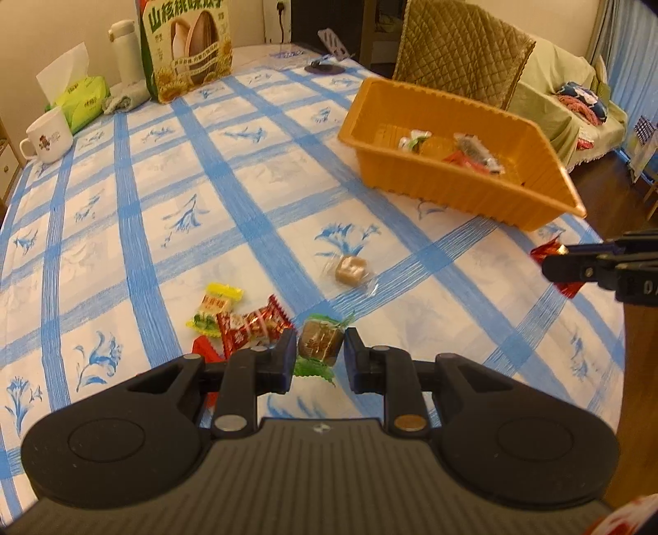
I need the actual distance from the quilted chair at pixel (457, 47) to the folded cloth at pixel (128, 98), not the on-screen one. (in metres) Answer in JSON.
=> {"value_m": 0.875}
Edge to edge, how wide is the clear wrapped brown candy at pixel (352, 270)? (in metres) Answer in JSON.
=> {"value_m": 0.027}
